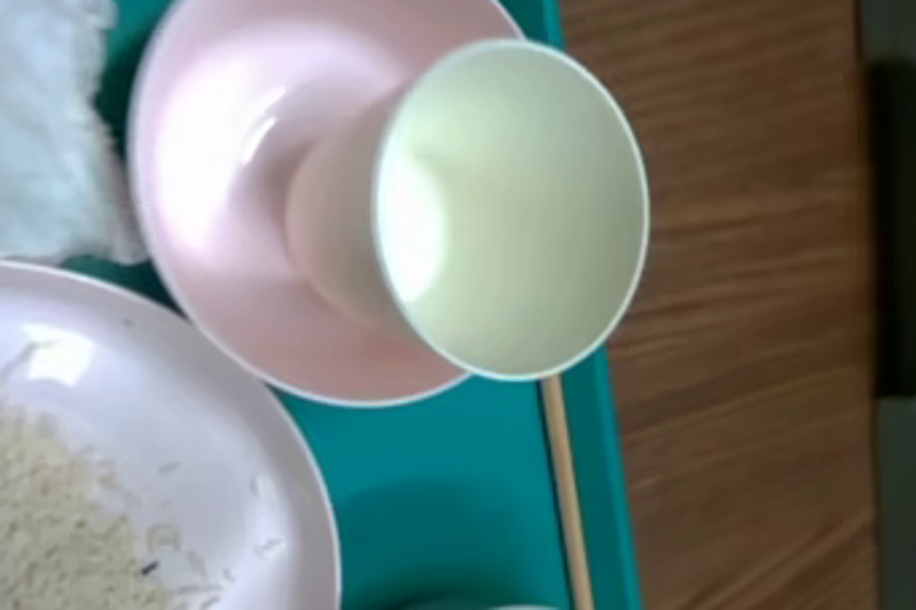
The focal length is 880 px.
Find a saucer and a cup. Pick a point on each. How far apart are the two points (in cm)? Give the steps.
Saucer: pixel (304, 25), depth ≈ 23.9 cm
Cup: pixel (466, 202), depth ≈ 27.3 cm
Offset in the image plane ≈ 5.9 cm
Depth offset = 27.3 - 23.9 = 3.4 cm
Total distance = sqrt(offset in the image plane^2 + depth offset^2) = sqrt(5.9^2 + 3.4^2) = 6.8 cm
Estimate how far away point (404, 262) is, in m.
0.28
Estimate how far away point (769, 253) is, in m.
0.37
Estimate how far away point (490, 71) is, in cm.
20.5
